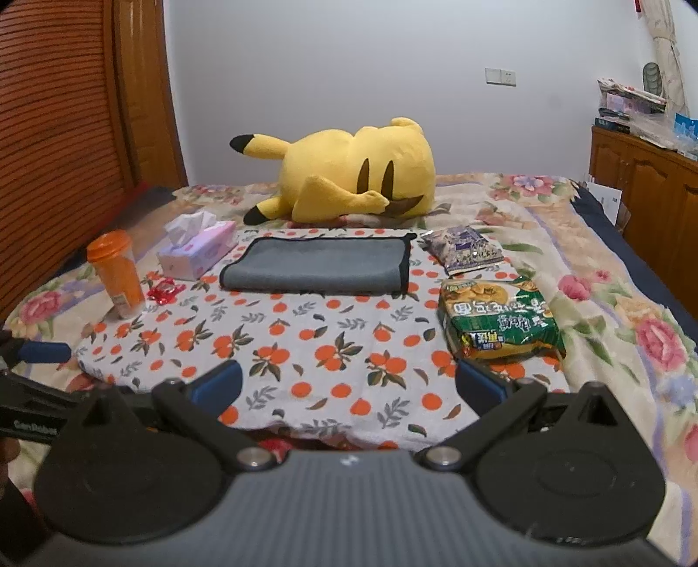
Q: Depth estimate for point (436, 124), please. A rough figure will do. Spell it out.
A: one hundred fifty-four centimetres
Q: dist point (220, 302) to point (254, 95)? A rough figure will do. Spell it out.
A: one hundred sixty-three centimetres
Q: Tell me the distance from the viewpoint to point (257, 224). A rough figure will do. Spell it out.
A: eighty-three centimetres
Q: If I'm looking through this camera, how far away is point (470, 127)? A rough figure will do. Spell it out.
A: one hundred fifty-one centimetres
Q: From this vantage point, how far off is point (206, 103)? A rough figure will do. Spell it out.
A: one hundred sixty-four centimetres
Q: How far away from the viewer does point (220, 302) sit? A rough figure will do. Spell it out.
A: forty-eight centimetres
